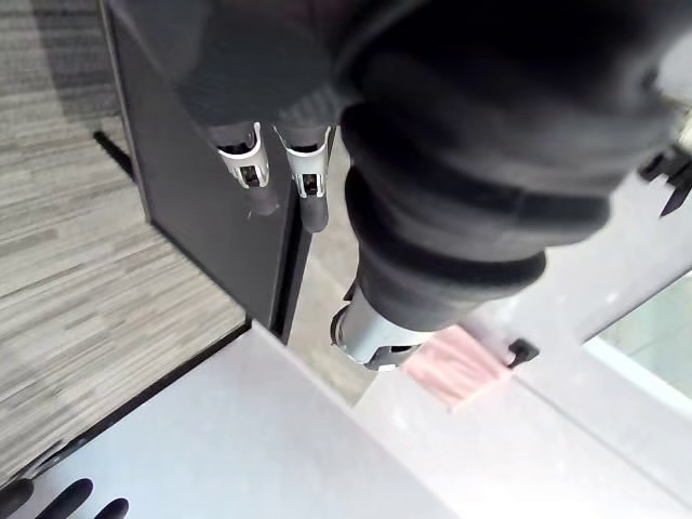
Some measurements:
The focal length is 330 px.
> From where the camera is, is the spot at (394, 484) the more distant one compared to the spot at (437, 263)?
yes
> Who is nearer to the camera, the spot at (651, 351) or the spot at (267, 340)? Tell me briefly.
the spot at (651, 351)
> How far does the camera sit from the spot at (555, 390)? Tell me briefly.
Around 85.0 centimeters.
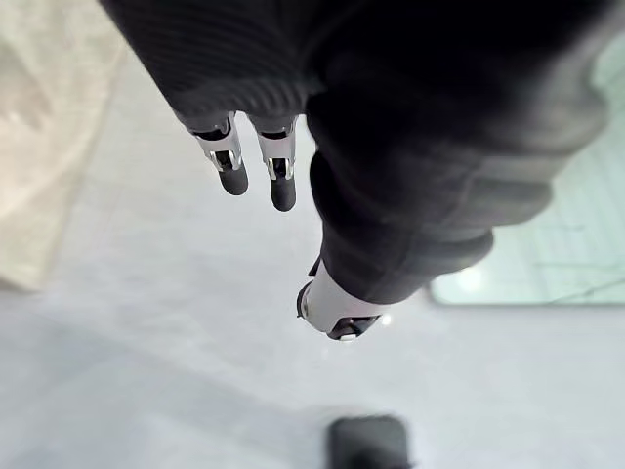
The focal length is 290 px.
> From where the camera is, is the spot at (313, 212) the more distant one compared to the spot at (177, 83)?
yes
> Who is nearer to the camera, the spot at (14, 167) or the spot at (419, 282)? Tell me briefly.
the spot at (419, 282)
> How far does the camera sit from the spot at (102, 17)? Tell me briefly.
Around 19.9 centimeters.
